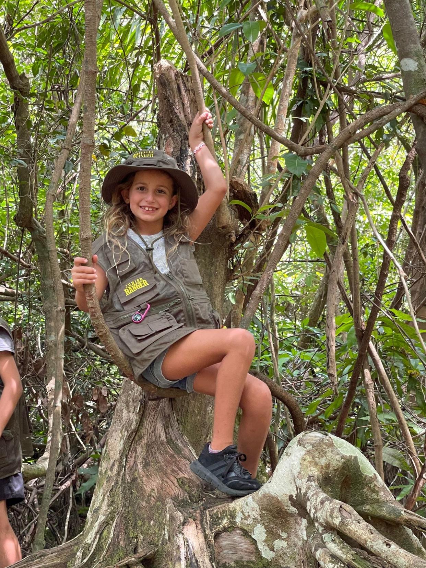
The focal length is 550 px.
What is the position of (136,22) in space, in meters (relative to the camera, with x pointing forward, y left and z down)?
(3.84, 0.54, -1.83)

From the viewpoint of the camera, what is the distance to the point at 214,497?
6.36ft

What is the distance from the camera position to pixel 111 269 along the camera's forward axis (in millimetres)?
2182

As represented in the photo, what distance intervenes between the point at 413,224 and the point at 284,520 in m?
2.51

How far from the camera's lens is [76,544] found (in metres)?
2.02

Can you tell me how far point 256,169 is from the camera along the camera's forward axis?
5707mm

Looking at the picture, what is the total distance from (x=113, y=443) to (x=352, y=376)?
1.35 metres

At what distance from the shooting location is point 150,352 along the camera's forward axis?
6.61ft

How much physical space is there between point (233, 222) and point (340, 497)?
1.30m

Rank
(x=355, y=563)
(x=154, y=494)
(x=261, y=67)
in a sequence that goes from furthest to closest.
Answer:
(x=261, y=67), (x=154, y=494), (x=355, y=563)

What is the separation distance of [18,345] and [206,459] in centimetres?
228

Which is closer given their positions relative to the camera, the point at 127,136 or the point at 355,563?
the point at 355,563

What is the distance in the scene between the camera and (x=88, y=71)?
1.36m

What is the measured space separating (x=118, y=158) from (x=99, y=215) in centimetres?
93

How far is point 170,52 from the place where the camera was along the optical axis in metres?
4.57

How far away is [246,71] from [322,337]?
2.93 meters

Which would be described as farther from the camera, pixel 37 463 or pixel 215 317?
pixel 37 463

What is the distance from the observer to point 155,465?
6.97ft

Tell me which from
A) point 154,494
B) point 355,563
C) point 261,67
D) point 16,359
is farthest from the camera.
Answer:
point 16,359

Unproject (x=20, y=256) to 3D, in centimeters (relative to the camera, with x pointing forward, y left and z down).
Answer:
(387, 136, -20)

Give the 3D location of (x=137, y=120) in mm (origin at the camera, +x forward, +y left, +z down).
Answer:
(4418, 613, -1316)

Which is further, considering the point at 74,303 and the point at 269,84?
the point at 74,303

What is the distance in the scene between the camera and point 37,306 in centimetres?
460
